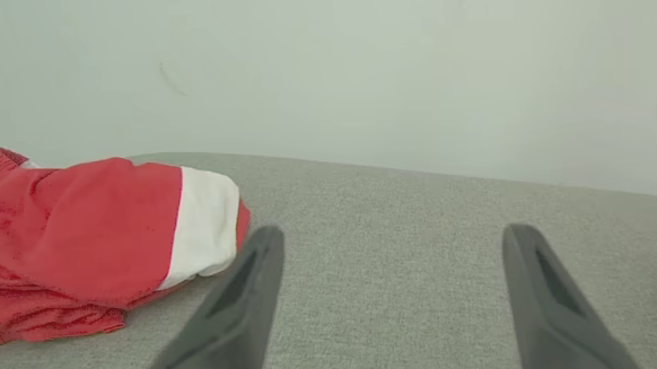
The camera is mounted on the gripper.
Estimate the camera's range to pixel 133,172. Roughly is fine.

339 millimeters

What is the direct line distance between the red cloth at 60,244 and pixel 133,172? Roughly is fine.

66 millimeters

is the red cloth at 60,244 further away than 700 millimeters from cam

no

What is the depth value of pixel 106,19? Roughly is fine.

634 millimeters

